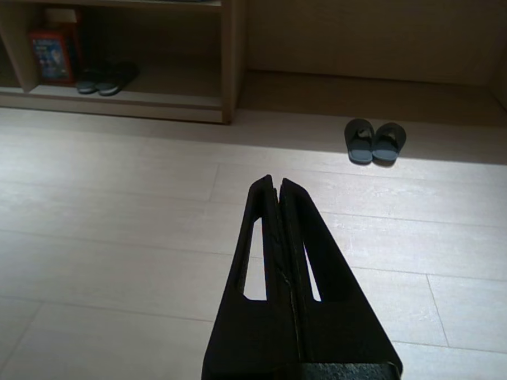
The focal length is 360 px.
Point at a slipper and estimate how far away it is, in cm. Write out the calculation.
Position in the image: (390, 137)
Opposite edges: (374, 135), (401, 149)
Size in pixels = √((401 - 374)² + (149 - 135)²) = 30 px
Real size ≈ 10.7 cm
Distance = focal length × real size / size in pixels = 360 × 10.7 / 30 = 128.4 cm
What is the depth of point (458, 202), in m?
1.12
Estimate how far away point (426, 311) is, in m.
0.84
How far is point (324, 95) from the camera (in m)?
1.61
